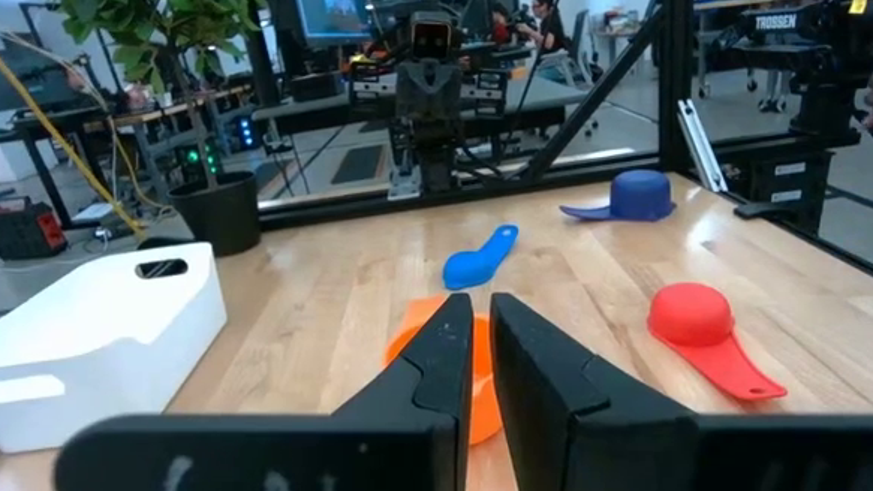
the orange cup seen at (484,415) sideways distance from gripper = Right by 0.7in
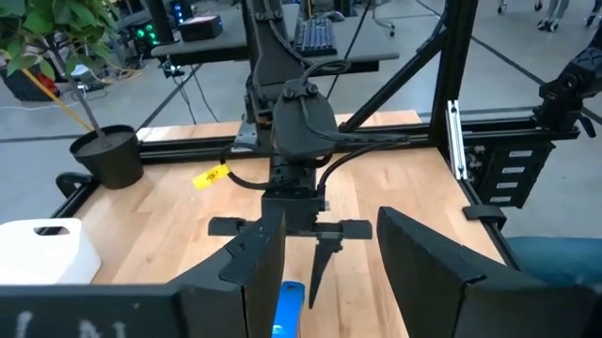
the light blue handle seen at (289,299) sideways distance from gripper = Left by 1.1in
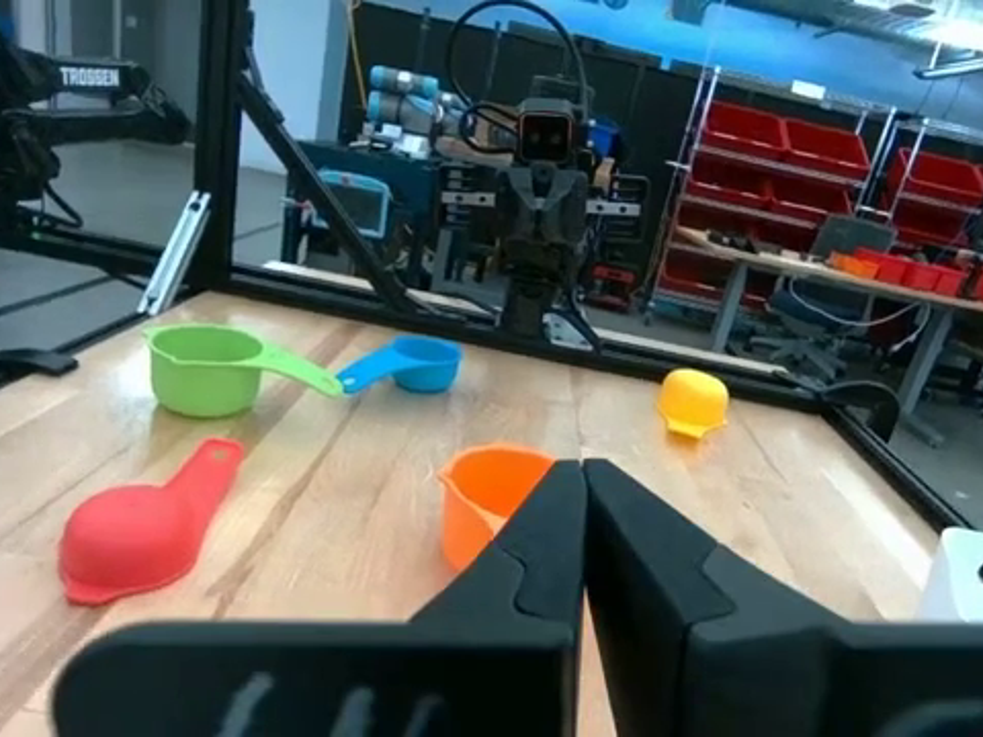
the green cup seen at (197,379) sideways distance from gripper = Left by 8.9in
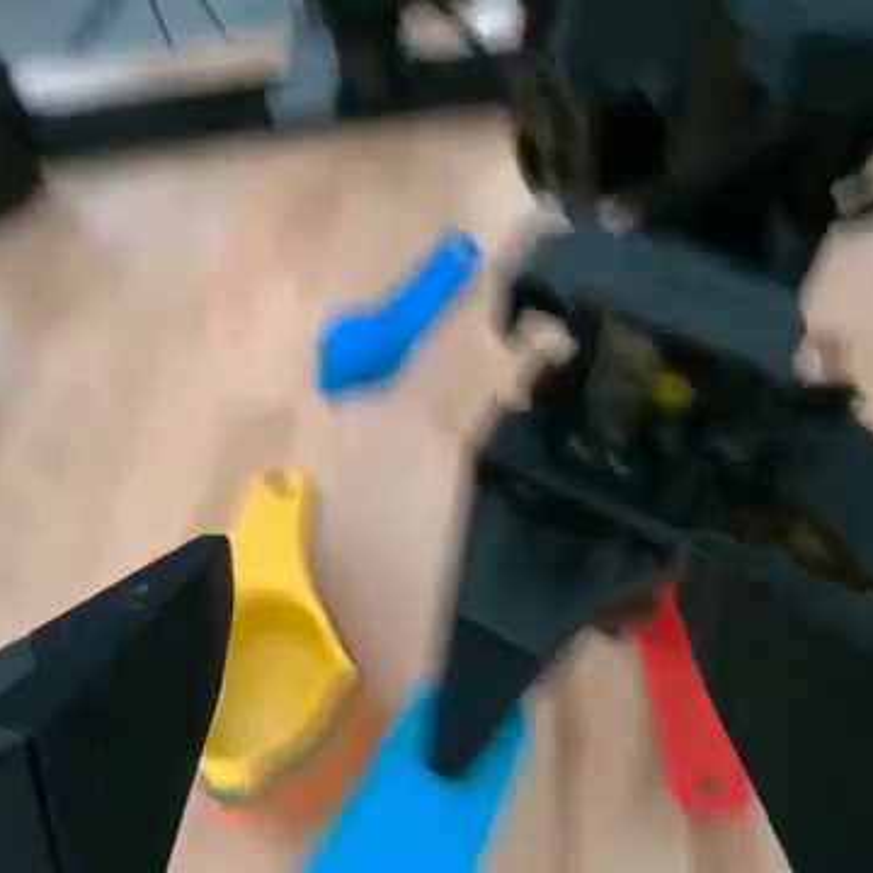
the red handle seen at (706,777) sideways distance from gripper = Right by 4.2in
